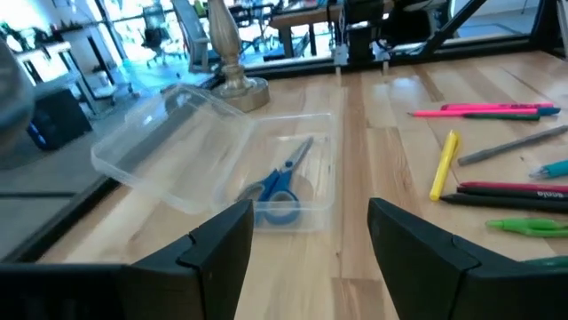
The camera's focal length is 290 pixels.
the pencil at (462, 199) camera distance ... 28 cm
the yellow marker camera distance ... 35 cm
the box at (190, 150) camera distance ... 48 cm
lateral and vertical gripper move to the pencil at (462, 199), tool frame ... right: 16 cm / down: 7 cm
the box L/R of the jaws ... left
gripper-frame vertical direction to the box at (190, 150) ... down
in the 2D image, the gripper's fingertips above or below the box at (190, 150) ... below
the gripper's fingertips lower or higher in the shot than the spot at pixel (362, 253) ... higher
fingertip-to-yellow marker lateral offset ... right: 20 cm
